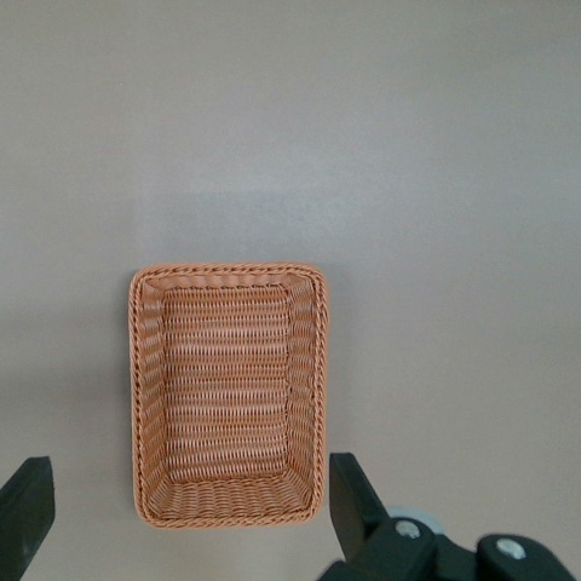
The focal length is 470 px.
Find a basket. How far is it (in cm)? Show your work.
Location: (226, 338)
Edges: (227, 265), (231, 526)
Size in the image = sqrt((231 - 227)**2 + (526 - 265)**2) = 261 px
Physical size ~ 34.0 cm
Depth = focal length * physical size / size in the image = 470 * 34.0 / 261 = 61.2 cm
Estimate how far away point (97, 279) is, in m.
0.62
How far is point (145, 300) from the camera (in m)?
0.59
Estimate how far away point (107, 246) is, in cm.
61.5
